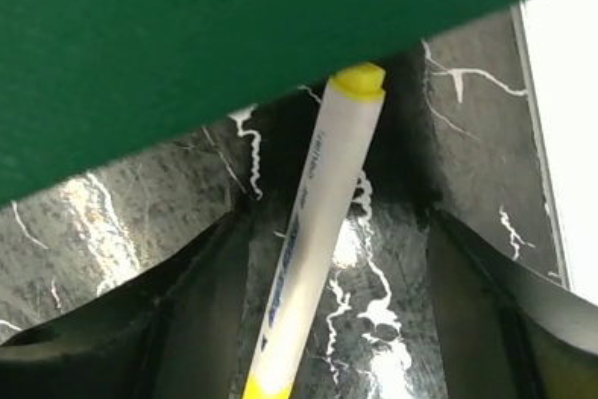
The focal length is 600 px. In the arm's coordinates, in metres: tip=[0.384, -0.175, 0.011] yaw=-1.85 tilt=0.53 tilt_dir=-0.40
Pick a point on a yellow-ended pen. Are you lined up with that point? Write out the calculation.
Yellow-ended pen: at (311, 231)
Spot straight below the gripper: (332, 223)
Offset right in the image ≈ -0.005 m
Offset up in the image ≈ 0.003 m
Image right, in the arm's axes = (cos(yaw), sin(yaw)) = (cos(-1.85), sin(-1.85)) = (-0.276, -0.961)
Image up, in the arm's axes = (-sin(yaw), cos(yaw)) = (0.961, -0.276)
Move = offset right × image right + offset up × image up = -0.005 × (-0.276, -0.961) + 0.003 × (0.961, -0.276) = (0.004, 0.004) m
Target = tip + move = (0.384, -0.175) + (0.004, 0.004) = (0.388, -0.171) m
Distance to move = √(0.004² + 0.004²) = 0.006 m
Lined up (within 0.02 m)? 0.006 < 0.02, so yes
